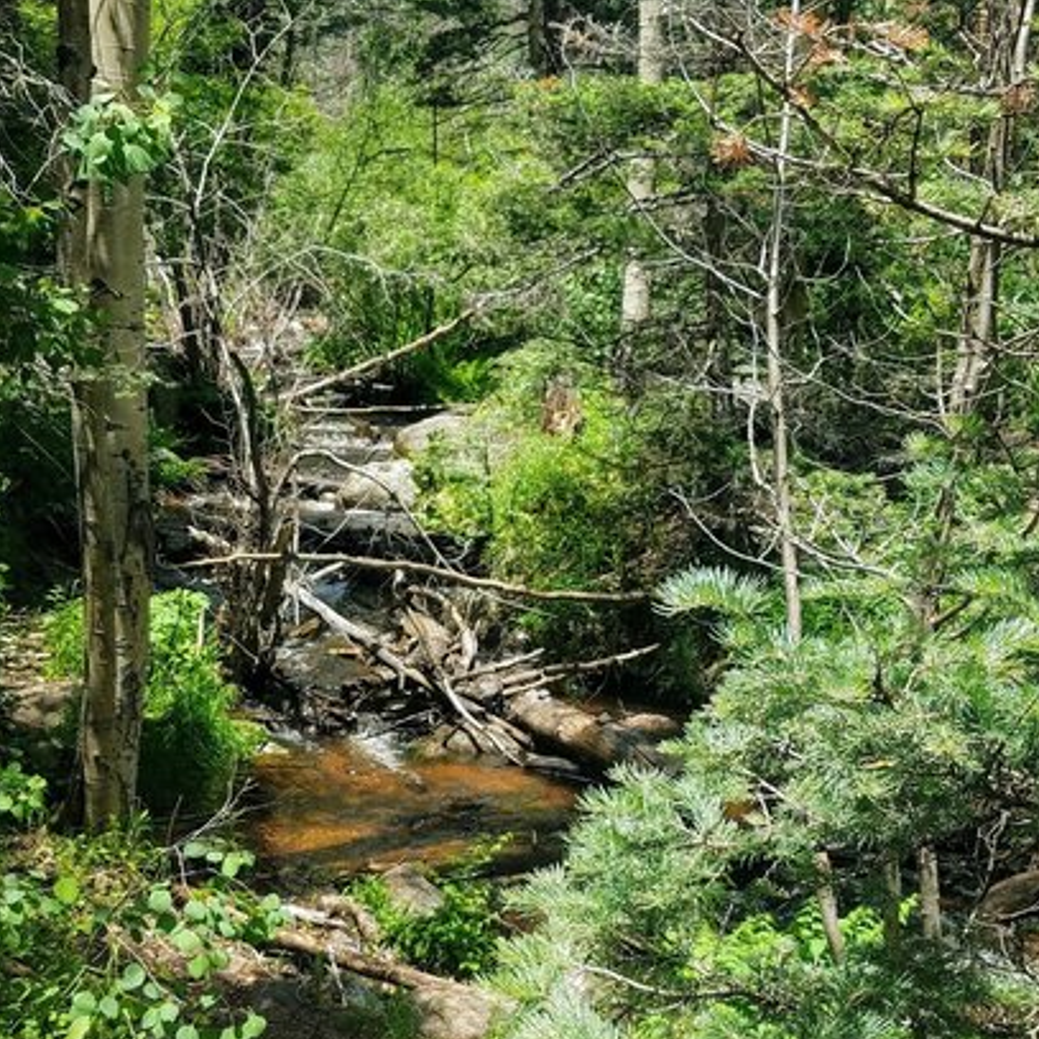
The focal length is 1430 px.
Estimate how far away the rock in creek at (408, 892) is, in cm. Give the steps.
Opposite edges: (391, 866), (430, 914)
Actual size: about 27.8 cm
Size in pixels = sqrt((430 - 391)^2 + (914 - 866)^2) = 62 px
Depth = focal length * actual size / size in pixels = 1430 * 27.8 / 62 = 641.2 cm
